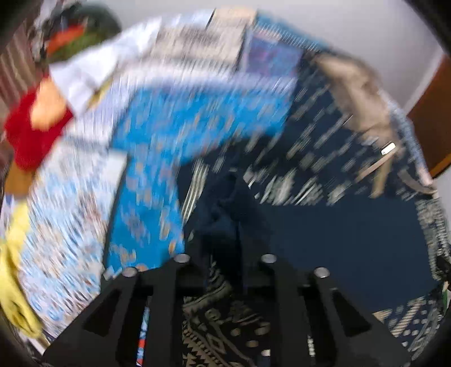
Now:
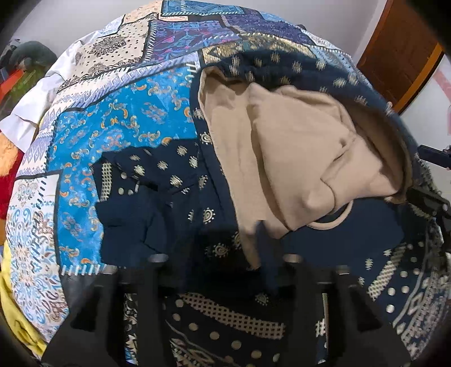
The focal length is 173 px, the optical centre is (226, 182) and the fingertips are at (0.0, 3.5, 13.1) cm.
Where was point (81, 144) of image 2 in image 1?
[166, 133]
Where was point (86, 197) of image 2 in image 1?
[160, 199]
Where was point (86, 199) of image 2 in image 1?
[159, 201]
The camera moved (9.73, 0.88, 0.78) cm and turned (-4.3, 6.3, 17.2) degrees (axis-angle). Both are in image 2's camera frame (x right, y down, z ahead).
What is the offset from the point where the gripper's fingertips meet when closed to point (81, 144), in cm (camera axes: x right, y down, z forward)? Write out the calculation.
Same point in image 1: (166, 133)
Lens distortion: too large to triangulate
Estimated depth ≈ 18.6 cm
Right of the camera ≈ -21.6 cm
Down from the camera ≈ -5.6 cm
From the fingertips = (right, down, depth) - fingertips = (-21.6, -5.6, 18.6) - (0.0, 3.5, 13.1) = (-21.6, -9.1, 5.5) cm
Between the fingers? no
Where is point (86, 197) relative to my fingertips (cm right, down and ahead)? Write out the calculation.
Same point in image 1: (160, 199)
Lens distortion: too large to triangulate
Estimated depth ≈ 17.3 cm
Right of the camera ≈ -18.6 cm
Down from the camera ≈ 2.0 cm
From the fingertips = (right, down, depth) - fingertips = (-18.6, 2.0, 17.3) - (0.0, 3.5, 13.1) = (-18.6, -1.5, 4.2) cm
Between the fingers? no
